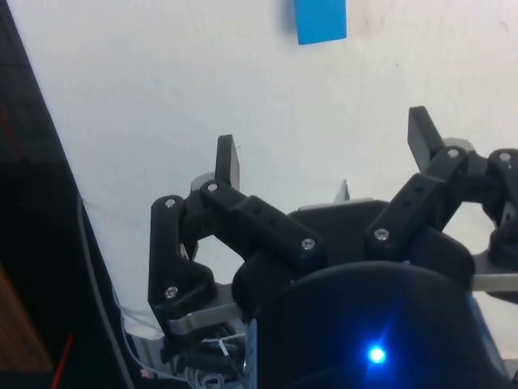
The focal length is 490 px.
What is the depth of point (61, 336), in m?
1.140
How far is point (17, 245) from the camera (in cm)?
133.9
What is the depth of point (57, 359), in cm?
109.4
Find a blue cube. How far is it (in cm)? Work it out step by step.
Position in the image: (320, 19)
Endpoints: (295, 22), (345, 20)
Span in pixels = √((345 - 295)² + (22 - 20)²) = 50 px
Actual span ≈ 4.9 cm
Distance from the camera = focal length · actual span / span in pixels = 490 · 4.9 / 50 = 48.0 cm
